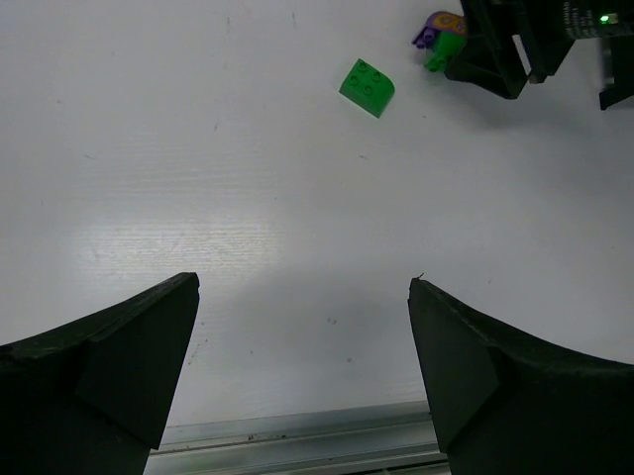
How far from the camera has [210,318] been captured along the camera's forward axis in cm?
35.2

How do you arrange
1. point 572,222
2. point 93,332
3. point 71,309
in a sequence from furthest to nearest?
point 572,222, point 71,309, point 93,332

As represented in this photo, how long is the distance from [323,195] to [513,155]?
20.5cm

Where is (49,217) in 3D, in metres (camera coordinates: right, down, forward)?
(-0.237, -0.021, 0.340)

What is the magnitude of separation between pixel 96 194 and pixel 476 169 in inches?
14.37

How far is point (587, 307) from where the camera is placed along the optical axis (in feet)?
1.309

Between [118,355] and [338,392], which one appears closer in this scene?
[118,355]

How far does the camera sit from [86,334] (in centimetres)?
8.6

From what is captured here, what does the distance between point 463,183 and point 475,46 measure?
0.134 meters

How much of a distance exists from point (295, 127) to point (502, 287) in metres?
0.260

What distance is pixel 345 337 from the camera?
14.40 inches

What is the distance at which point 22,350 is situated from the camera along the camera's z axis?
0.243ft

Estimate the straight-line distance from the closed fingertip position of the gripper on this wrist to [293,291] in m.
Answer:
0.216

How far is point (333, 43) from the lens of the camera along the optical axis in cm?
38.5

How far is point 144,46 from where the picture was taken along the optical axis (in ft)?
1.185

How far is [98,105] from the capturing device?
0.352 meters

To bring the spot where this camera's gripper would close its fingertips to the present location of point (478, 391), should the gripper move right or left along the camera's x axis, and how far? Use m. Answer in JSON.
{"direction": "right", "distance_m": 0.041}

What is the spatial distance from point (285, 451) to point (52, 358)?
0.331 m

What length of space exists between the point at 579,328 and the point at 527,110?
233 mm

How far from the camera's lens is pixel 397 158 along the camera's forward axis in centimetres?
38.5

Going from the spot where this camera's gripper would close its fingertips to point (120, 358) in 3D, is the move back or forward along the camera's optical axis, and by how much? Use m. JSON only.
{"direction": "back", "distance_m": 0.056}

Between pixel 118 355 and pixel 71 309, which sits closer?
pixel 118 355

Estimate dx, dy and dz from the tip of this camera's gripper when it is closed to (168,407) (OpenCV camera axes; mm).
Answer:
(-42, 37, -25)

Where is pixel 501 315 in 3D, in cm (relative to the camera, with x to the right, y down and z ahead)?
(18.5, 7.4, 38.7)

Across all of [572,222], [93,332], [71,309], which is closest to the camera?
[93,332]

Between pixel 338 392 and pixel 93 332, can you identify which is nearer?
pixel 93 332

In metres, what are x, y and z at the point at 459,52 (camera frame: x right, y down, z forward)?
(0.117, -0.156, 0.319)
